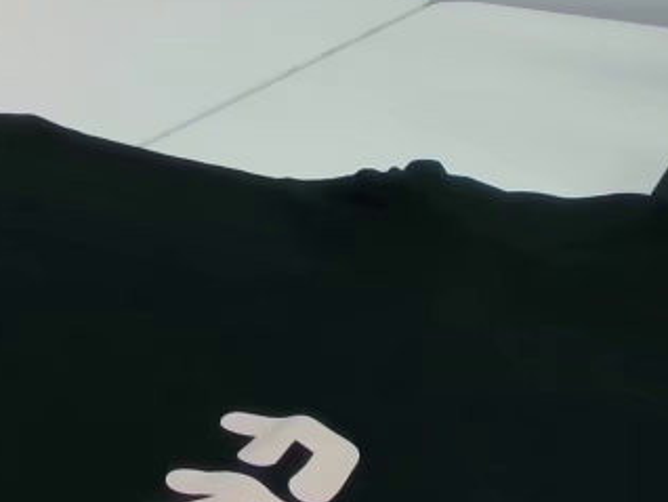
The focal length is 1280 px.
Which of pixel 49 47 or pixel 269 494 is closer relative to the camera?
pixel 269 494

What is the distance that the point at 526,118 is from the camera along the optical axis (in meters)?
0.680

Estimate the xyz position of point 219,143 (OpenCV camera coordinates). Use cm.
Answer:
(-5.6, -5.3, 62.9)

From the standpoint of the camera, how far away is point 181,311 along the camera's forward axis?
458 millimetres

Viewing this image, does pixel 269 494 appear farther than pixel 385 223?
No

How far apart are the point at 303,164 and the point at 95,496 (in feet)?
0.914

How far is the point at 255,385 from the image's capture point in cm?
41.3

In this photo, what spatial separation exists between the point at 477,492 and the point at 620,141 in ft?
1.072

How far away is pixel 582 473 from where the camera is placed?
377 millimetres

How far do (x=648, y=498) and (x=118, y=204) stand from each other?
267 millimetres

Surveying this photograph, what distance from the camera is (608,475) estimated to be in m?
0.376

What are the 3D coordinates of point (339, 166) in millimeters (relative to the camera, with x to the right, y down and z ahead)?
(2, -40, 606)

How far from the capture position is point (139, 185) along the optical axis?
56.3 centimetres

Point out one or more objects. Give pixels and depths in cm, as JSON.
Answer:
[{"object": "shirt", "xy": [38, 341], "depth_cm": 43.6}]

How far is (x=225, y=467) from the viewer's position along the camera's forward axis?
37.2 cm

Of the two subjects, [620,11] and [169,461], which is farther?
[620,11]

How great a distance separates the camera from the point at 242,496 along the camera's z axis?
358mm

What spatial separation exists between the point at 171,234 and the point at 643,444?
0.213 metres
